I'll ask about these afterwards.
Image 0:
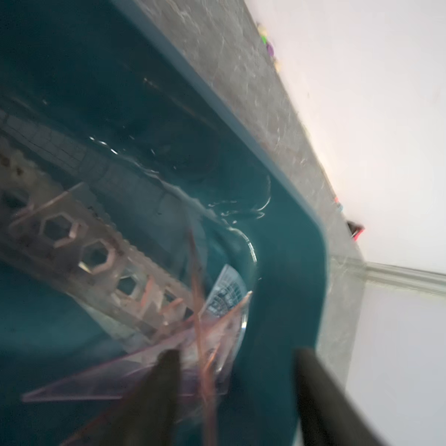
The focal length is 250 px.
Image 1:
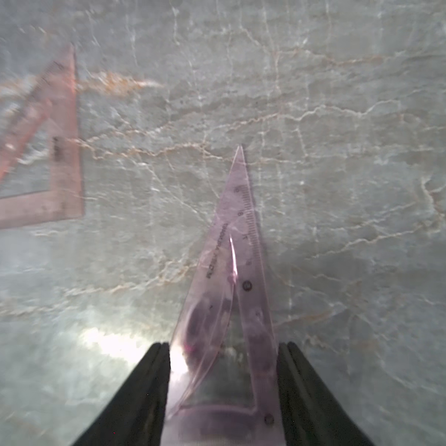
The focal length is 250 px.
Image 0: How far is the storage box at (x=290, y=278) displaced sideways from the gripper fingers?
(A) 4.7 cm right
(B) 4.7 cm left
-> A
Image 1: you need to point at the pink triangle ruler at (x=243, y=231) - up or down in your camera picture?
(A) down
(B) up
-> B
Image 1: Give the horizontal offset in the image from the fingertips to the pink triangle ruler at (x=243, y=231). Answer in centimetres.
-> 1.0 cm right
